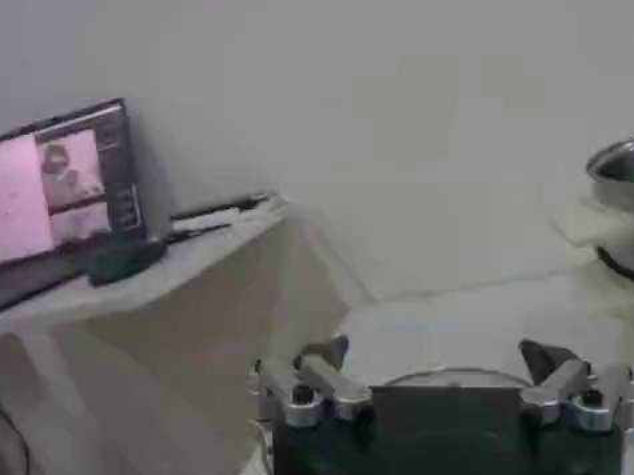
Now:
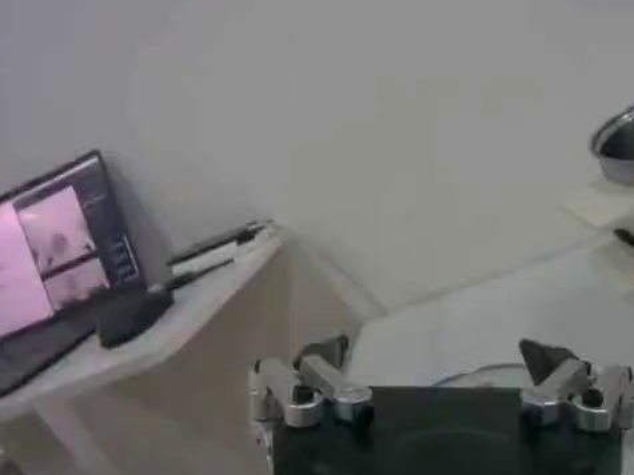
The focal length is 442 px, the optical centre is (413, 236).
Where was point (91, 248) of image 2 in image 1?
[100, 192]
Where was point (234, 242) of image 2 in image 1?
[236, 208]
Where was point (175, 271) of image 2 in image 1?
[176, 226]
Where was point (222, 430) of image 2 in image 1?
[195, 391]
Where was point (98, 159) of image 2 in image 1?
[120, 107]
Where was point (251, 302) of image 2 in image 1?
[244, 270]
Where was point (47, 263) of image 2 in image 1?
[56, 199]
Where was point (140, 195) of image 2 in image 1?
[156, 149]
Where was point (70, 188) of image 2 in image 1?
[90, 131]
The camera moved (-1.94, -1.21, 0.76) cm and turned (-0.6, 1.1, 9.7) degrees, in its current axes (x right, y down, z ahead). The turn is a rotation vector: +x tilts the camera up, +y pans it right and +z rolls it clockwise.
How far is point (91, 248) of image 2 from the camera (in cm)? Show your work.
Match in image 1: (100, 192)
Lens distortion: small
Without the rotation = (100, 192) rotated by (0.6, -1.1, -9.7) degrees = (84, 242)
Shift in x = 84 − 91 = -7 px, too small to triangulate
Depth by eye ≈ 74.5 cm
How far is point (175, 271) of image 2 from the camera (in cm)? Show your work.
Match in image 1: (176, 226)
Lens distortion: small
Without the rotation = (176, 226) rotated by (0.6, -1.1, -9.7) degrees = (166, 262)
Shift in x = 166 − 175 = -9 px, too small to triangulate
Depth by eye ≈ 70.7 cm
